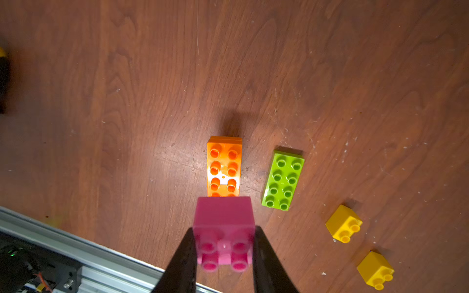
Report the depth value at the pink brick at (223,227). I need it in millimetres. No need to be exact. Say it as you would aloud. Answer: eighty-two millimetres
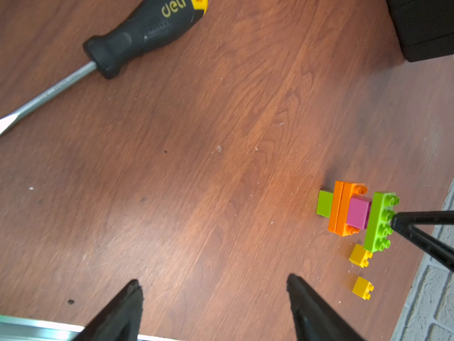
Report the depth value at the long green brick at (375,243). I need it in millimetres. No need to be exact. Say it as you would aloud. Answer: two hundred twenty-four millimetres
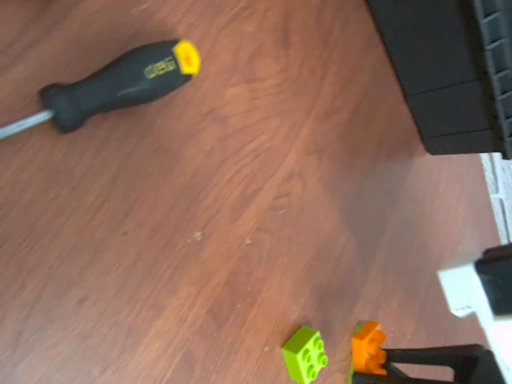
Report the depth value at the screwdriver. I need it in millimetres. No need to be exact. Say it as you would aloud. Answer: one hundred seventy-six millimetres
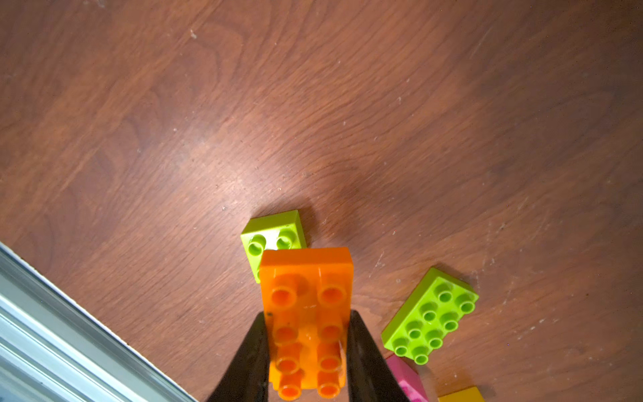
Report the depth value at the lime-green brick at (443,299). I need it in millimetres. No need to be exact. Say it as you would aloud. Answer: one hundred forty millimetres
